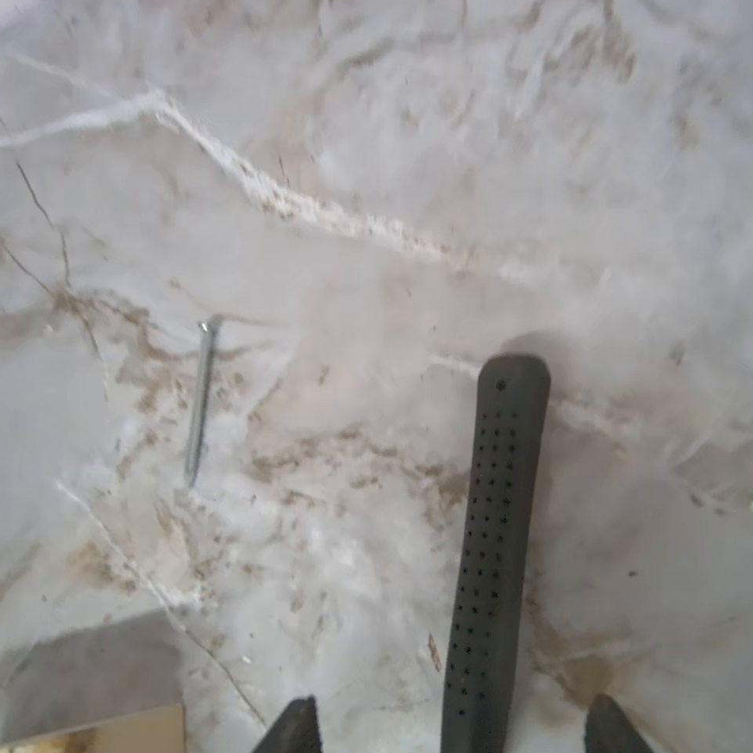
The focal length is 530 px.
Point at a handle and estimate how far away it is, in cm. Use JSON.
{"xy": [493, 563], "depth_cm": 13.9}
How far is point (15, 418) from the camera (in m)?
0.23
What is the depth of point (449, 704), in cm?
13.4
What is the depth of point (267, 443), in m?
0.19
